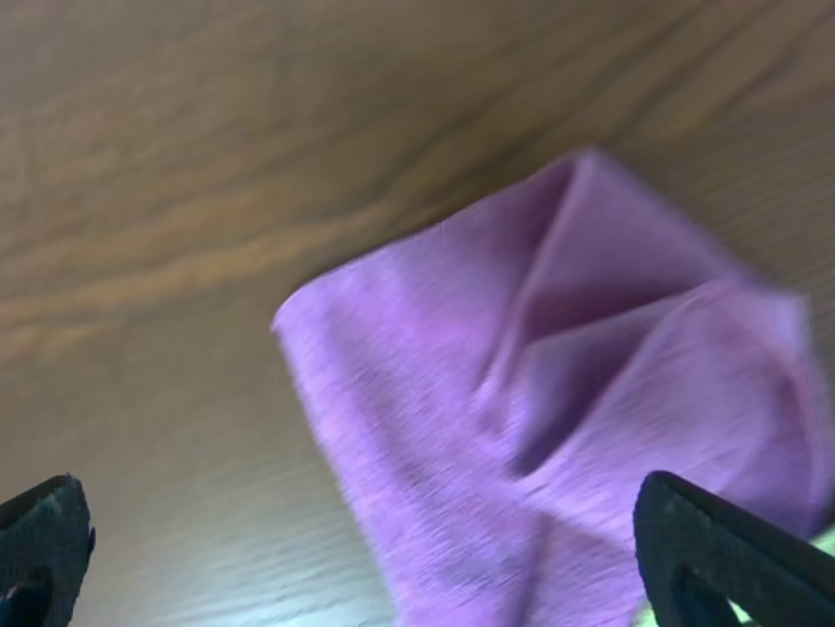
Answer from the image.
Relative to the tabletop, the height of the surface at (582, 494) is 0 mm.
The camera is 251 mm above the tabletop.
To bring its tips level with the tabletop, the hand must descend 153 mm.
